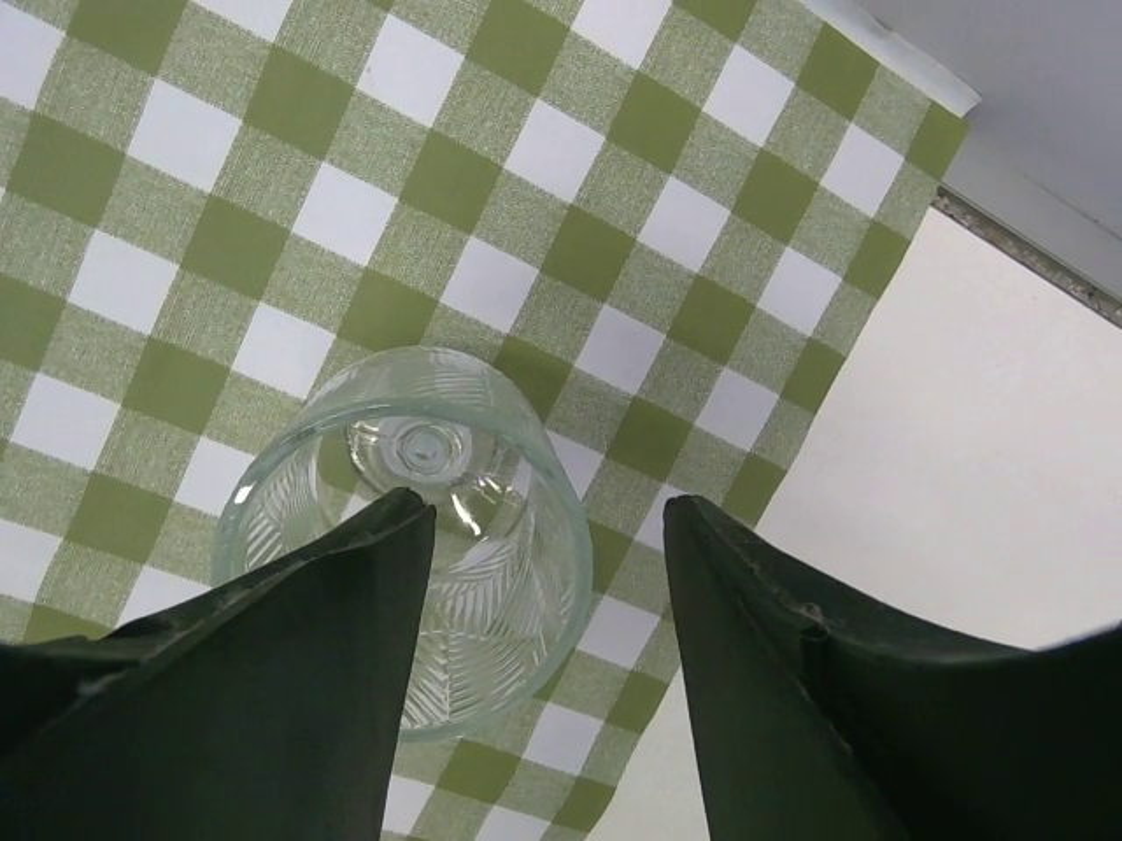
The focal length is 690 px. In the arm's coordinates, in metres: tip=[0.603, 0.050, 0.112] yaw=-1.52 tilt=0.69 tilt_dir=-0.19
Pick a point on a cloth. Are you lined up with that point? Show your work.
Cloth: at (653, 205)
Where the gripper would land if it went straight down: (498, 418)
Error right in the image ≈ 0.053 m
Error up in the image ≈ 0.071 m
Image right, in the arm's axes = (cos(yaw), sin(yaw)) = (cos(-1.52), sin(-1.52)) = (0.051, -0.999)
Image up, in the arm's axes = (-sin(yaw), cos(yaw)) = (0.999, 0.051)
Move = error right × image right + error up × image up = 0.053 × (0.051, -0.999) + 0.071 × (0.999, 0.051) = (0.074, -0.049) m
Target = tip + move = (0.603, 0.050) + (0.074, -0.049) = (0.677, 0.001) m
Distance to move = √(0.074² + (-0.049)²) = 0.089 m
Lined up (within 0.02 m)? 0.089 ≥ 0.02, so no
